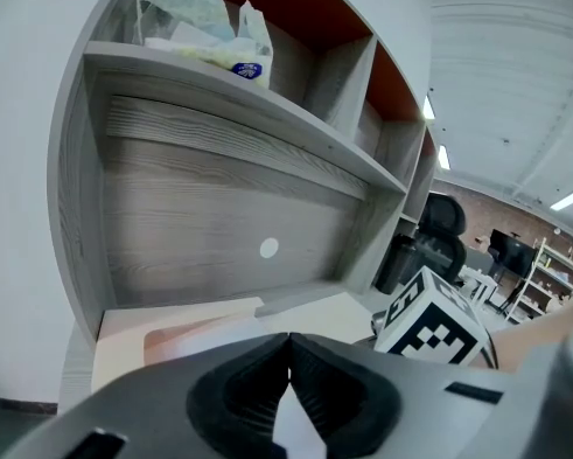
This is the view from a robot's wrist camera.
Which has the larger depth value, the surface at 268,301 or the surface at 133,311?
A. the surface at 133,311
B. the surface at 268,301
Answer:
B
How much farther away does the surface at 127,263 sit than the surface at 214,371?
A. 11.1 cm
B. 4.6 cm
C. 17.4 cm
D. 7.1 cm
Answer:
C
Taking depth into account, what's the distance between the surface at 214,371 and the surface at 133,311?
A. 44.9 cm
B. 22.6 cm
C. 88.9 cm
Answer:
B
Camera-to-surface at 231,293 range?
A. 36.8 cm
B. 19.4 cm
C. 69.8 cm
D. 10.2 cm
Answer:
A
Compared with the surface at 239,245, is the surface at 346,145 closer to the camera?
A. Yes
B. No
Answer:
A
